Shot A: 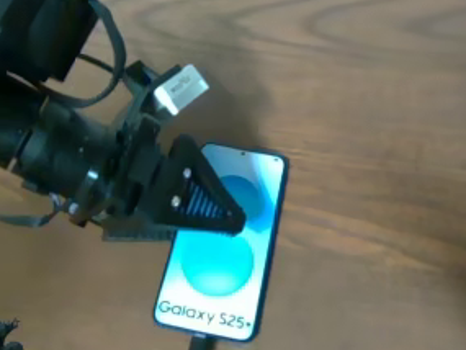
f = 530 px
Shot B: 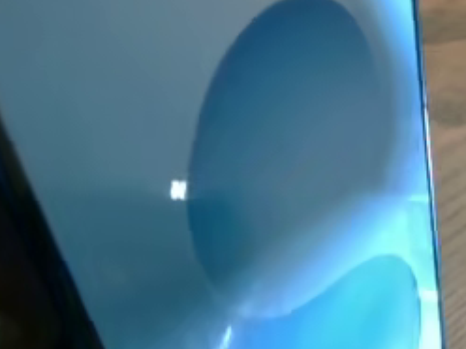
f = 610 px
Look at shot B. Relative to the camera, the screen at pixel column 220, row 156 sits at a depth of 8.5 centimetres.
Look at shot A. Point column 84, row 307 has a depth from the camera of 43.8 centimetres.
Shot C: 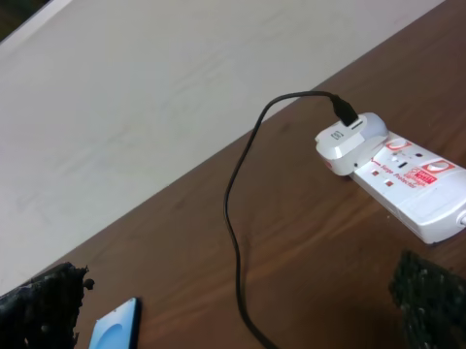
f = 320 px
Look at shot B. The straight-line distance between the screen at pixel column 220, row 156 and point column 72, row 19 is 2.6 centimetres.
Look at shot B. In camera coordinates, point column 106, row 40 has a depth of 7.3 centimetres.
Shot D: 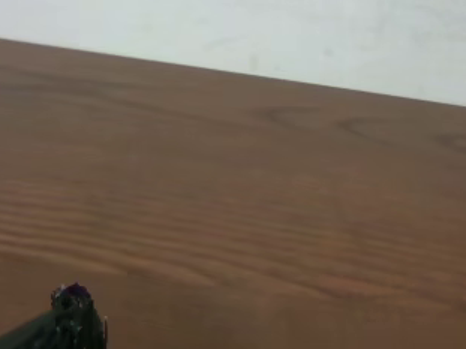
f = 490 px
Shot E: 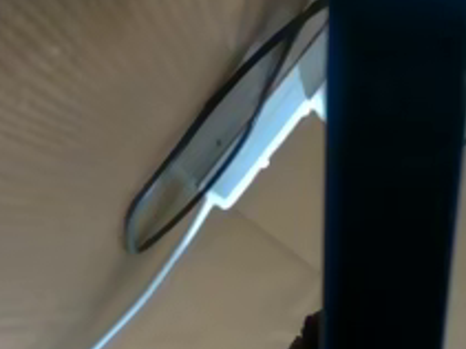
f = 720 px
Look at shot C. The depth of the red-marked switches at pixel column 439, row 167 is 26.5 centimetres.
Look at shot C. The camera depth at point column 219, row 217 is 44.8 centimetres.
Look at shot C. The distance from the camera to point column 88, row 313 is 45.4 centimetres.
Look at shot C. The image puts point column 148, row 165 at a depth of 62.2 centimetres.
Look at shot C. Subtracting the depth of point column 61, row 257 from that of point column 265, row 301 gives -39.2 centimetres.
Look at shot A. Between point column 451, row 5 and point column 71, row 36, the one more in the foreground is point column 71, row 36.
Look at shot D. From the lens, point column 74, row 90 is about 55.2 centimetres away.
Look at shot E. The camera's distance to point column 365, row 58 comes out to 5.1 centimetres.
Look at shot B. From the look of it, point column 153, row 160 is 8.0 centimetres from the camera.
